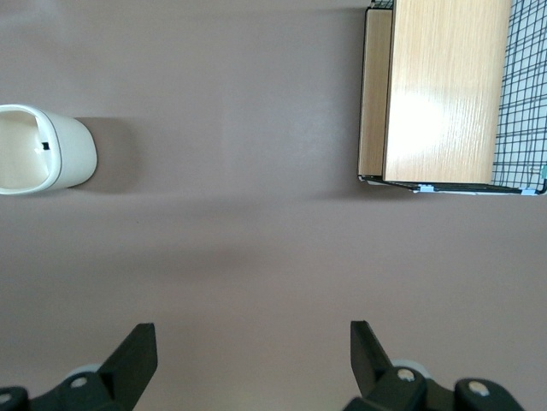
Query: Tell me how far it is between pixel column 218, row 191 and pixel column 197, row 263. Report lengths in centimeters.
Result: 14.9 cm
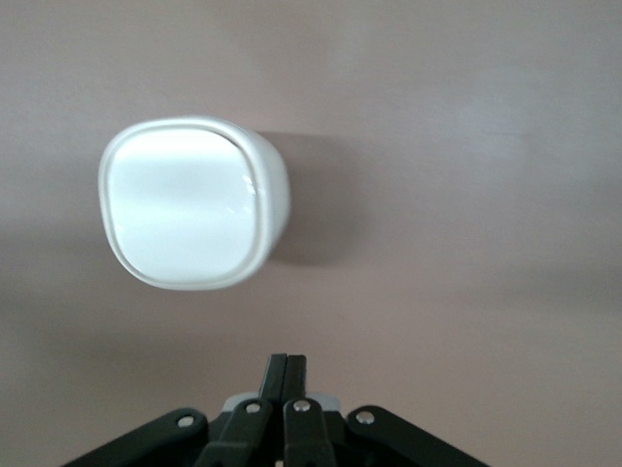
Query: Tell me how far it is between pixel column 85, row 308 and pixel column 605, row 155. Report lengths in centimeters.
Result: 60.7 cm
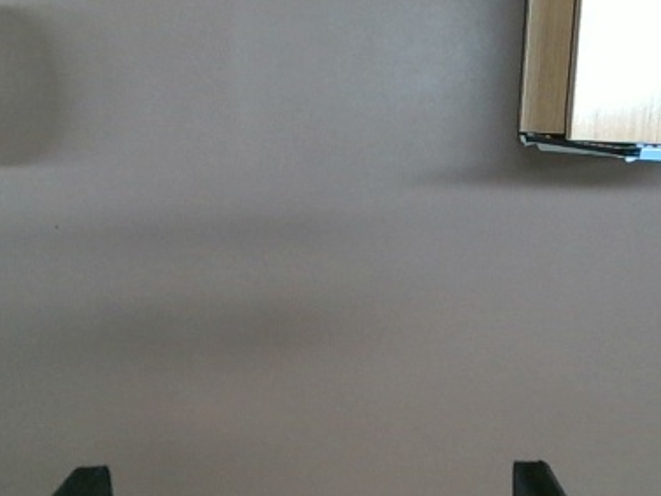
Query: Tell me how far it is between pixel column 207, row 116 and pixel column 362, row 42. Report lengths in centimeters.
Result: 15.3 cm
